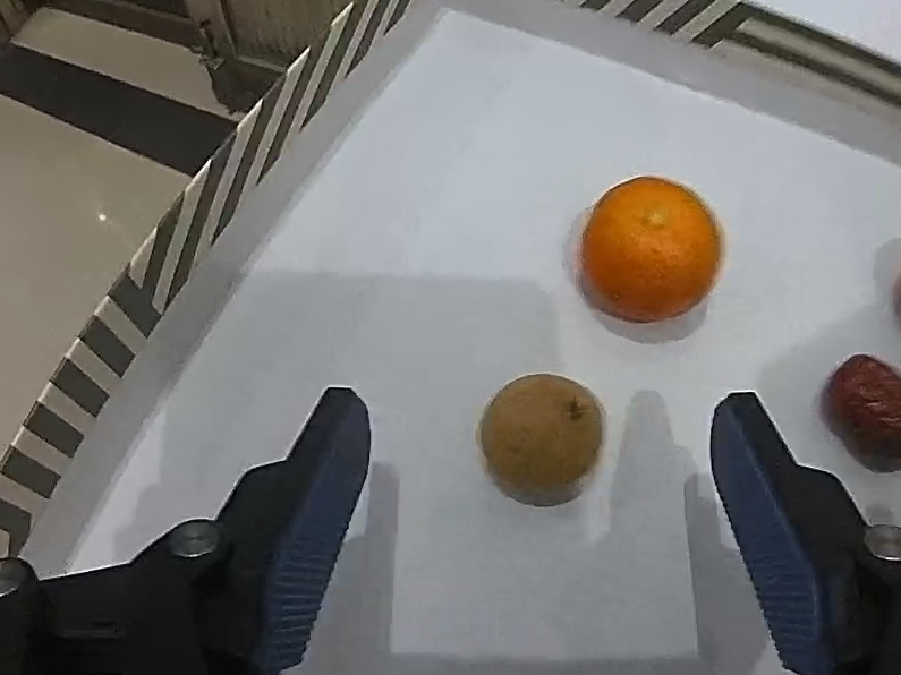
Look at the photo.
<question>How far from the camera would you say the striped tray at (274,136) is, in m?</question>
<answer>~0.164 m.</answer>
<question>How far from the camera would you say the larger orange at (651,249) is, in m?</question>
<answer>~0.152 m.</answer>
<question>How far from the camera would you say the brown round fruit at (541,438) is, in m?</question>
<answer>~0.131 m.</answer>
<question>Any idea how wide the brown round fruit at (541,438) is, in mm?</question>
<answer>~25 mm.</answer>
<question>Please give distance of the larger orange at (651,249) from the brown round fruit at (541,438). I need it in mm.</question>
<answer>~48 mm.</answer>
